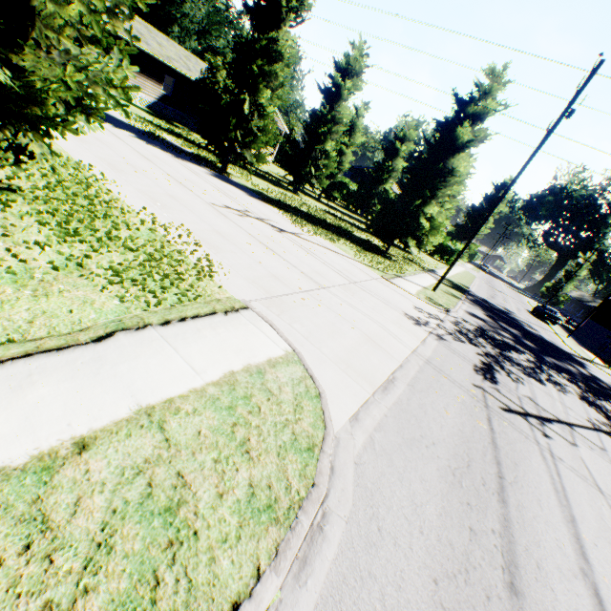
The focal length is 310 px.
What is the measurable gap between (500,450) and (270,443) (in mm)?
5255

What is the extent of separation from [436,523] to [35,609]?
159 inches

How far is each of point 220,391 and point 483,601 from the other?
377 cm

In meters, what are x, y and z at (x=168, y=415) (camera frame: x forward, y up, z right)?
(3.37, -1.22, -1.51)

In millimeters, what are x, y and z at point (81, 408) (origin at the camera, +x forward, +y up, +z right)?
(3012, -1012, -2207)

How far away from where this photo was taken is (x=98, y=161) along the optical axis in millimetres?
9828

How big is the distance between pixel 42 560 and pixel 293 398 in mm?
2968

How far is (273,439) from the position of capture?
375 cm

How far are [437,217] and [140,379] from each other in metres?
22.4

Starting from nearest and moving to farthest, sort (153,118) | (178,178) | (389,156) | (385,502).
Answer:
(385,502) → (178,178) → (153,118) → (389,156)

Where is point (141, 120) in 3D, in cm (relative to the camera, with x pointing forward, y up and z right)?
(2111, 1276, -1131)

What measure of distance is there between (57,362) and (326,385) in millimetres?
3745

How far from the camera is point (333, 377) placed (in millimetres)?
5609

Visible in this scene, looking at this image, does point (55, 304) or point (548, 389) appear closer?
point (55, 304)

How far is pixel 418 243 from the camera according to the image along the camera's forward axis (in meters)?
20.6

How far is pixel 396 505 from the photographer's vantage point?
388 cm

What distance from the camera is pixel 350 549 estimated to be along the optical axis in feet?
10.4

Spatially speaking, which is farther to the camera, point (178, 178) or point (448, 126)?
point (448, 126)

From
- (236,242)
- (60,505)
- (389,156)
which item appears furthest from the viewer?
(389,156)

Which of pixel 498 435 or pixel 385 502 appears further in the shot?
pixel 498 435

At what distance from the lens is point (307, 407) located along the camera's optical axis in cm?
452

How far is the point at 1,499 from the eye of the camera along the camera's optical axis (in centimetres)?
220

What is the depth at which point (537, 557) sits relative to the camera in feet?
13.9
